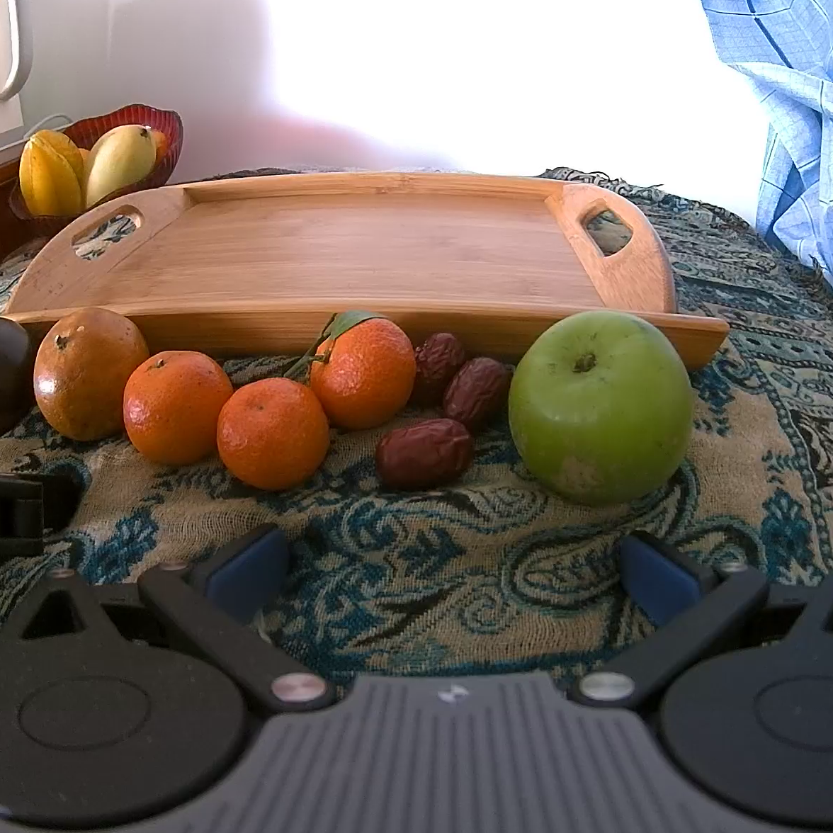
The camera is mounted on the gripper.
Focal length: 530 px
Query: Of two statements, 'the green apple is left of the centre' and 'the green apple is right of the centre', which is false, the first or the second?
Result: The first
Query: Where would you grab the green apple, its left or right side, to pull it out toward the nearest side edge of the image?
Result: Right
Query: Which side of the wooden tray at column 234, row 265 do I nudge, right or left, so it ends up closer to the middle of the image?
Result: Left
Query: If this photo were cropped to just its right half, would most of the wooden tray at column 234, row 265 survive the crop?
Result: No
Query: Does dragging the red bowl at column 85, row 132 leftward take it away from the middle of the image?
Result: Yes
